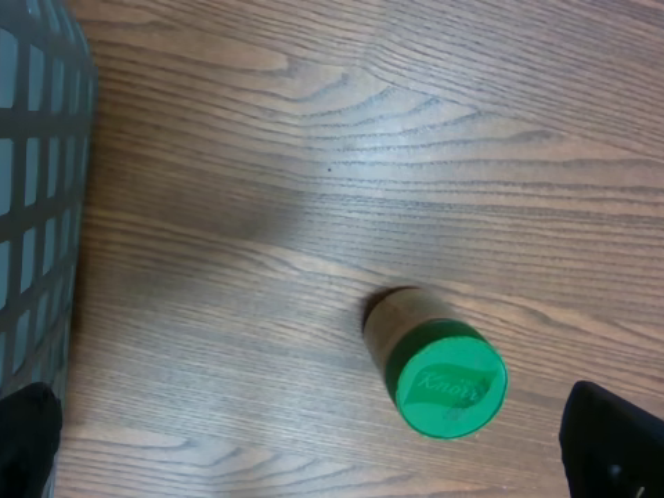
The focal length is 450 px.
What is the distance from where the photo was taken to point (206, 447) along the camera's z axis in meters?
0.34

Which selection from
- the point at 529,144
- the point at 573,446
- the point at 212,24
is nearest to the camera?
the point at 573,446

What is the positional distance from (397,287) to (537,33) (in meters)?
0.19

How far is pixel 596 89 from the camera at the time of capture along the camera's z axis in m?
0.32

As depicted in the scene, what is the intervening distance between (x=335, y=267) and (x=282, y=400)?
111mm

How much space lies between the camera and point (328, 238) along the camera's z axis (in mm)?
313

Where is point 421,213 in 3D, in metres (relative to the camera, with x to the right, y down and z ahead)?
(0.061, -0.025, 0.319)

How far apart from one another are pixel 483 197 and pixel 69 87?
10.33 inches

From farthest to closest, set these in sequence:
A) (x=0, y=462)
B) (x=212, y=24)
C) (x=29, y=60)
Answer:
(x=212, y=24) > (x=29, y=60) > (x=0, y=462)

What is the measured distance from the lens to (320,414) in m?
0.35

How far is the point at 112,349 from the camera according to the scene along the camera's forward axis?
1.016 feet

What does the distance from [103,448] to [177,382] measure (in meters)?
0.08

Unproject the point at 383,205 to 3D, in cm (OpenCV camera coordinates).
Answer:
(3.5, -3.0, 31.3)

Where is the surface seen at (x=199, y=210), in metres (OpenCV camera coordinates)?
(-0.089, -0.025, 0.296)

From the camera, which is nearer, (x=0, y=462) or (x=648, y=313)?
(x=0, y=462)

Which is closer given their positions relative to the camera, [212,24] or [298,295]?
[212,24]

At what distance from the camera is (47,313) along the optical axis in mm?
220

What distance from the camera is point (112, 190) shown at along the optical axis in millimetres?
284

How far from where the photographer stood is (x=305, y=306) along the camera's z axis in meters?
0.32

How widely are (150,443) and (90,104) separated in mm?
247

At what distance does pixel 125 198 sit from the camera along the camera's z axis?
287 millimetres

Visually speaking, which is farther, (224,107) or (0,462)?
(224,107)

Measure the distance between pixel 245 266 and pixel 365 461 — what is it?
0.19 m
